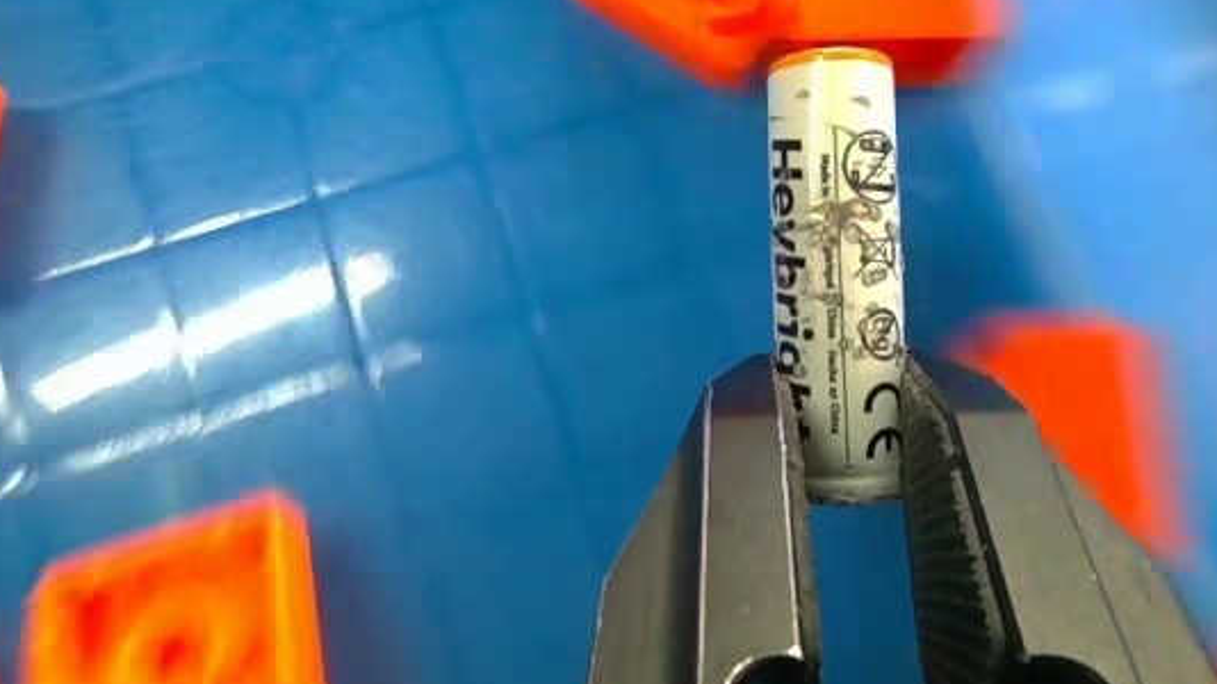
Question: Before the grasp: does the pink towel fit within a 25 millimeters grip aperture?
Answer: Not in view.

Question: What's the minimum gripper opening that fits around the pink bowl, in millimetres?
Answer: Not in view.

Question: Locate a silver-grey battery and estimate the distance from the camera (millimetres).
Answer: (837,272), 93 millimeters

